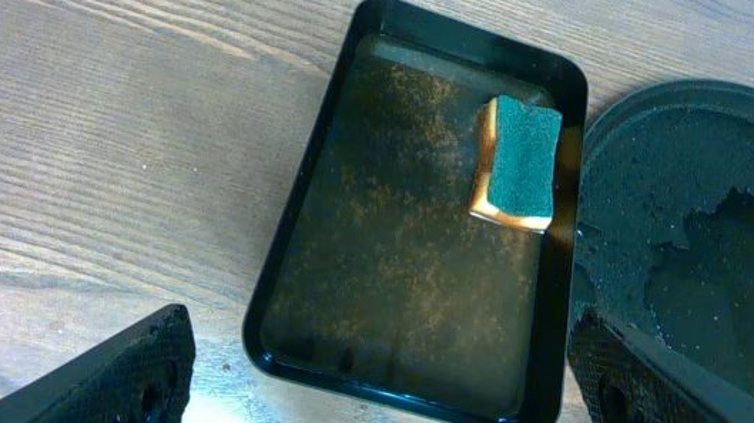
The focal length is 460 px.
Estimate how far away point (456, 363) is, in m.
0.293
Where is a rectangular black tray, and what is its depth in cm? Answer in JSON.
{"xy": [406, 311], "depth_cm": 30.0}
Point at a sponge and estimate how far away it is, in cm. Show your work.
Location: (520, 128)
Endpoints: (509, 225), (524, 106)
Size in the image = √((524 − 509)² + (225 − 106)²) = 120 px
Real size ≈ 9.1 cm
Depth = focal length × real size / size in the image = 460 × 9.1 / 120 = 34.9 cm
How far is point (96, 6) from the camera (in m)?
0.342
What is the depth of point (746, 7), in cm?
48.0
